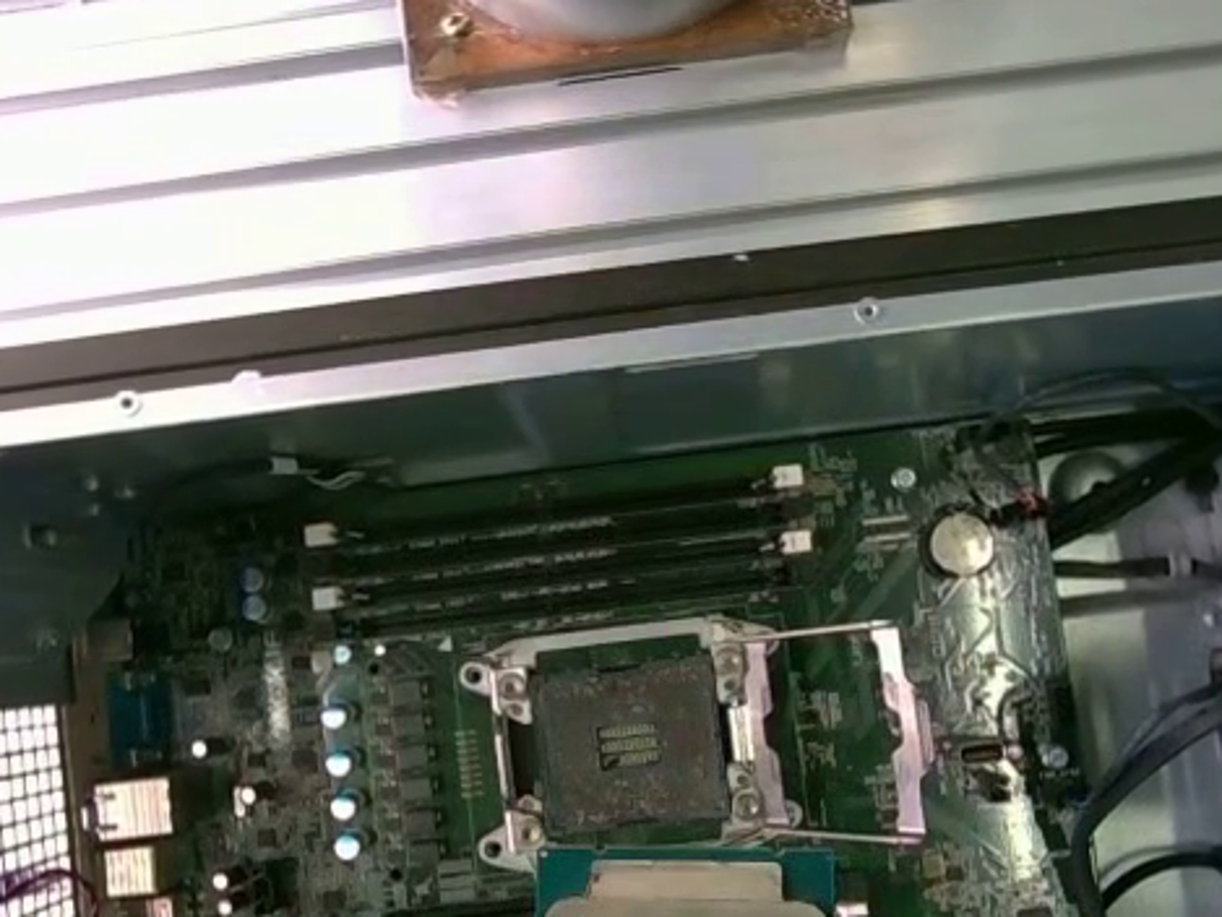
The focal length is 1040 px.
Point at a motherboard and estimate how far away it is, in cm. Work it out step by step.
Location: (386, 689)
Edges: (106, 788), (1071, 744)
Size in the image = sqrt((1071 - 106)**2 + (788 - 744)**2) = 966 px
Actual size ~ 29.7 cm
Distance from the camera = focal length * actual size / size in the image = 1040 * 29.7 / 966 = 32.0 cm
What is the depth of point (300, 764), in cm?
33.2
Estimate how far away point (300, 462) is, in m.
0.300
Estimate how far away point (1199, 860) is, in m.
0.333
